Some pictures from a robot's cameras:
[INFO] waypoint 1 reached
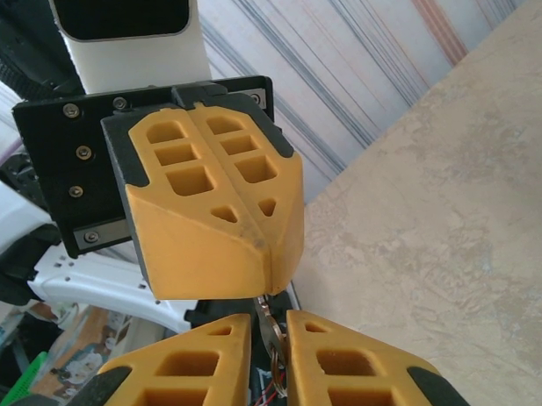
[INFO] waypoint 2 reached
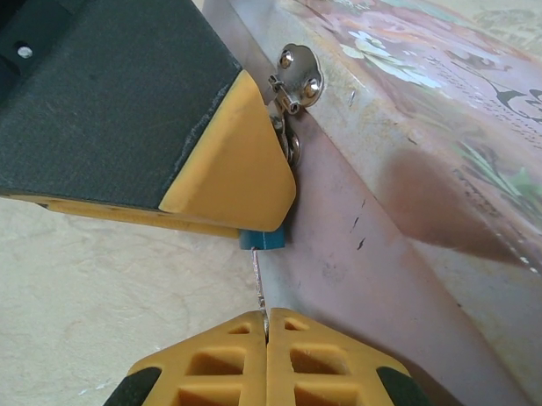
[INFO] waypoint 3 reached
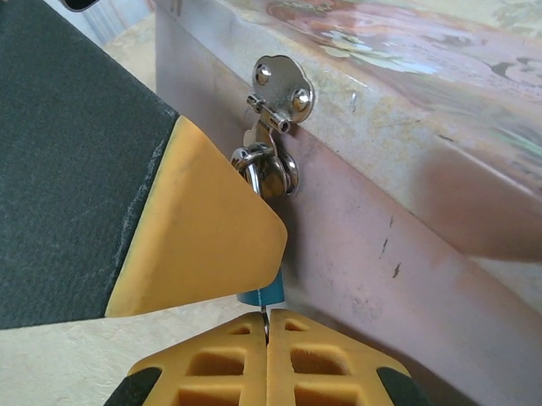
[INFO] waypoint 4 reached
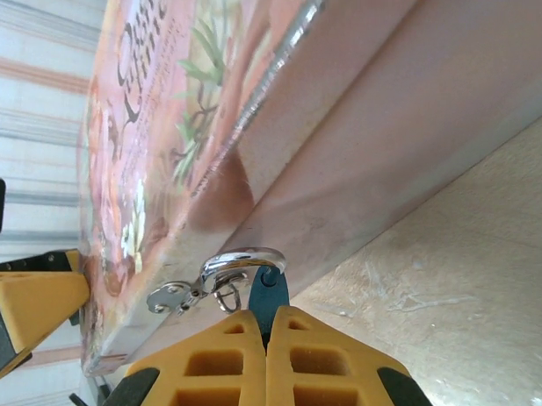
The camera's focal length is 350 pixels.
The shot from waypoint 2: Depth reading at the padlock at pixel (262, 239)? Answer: About 0.106 m
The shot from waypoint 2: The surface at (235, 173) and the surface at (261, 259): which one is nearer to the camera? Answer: The surface at (235, 173)
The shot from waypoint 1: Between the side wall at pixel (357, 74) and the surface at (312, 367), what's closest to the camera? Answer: The surface at (312, 367)
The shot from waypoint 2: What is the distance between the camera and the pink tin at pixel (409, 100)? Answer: About 0.077 m
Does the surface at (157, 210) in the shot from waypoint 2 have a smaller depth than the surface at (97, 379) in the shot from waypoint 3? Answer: Yes
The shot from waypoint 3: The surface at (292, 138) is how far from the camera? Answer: About 0.091 m
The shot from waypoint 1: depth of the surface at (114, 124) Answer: About 0.103 m
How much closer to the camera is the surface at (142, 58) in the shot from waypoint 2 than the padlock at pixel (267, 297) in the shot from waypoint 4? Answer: 0.031 m
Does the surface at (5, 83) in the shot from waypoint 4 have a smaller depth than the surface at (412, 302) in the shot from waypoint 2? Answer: No
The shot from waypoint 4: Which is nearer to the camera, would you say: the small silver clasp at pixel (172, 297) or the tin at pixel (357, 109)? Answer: The tin
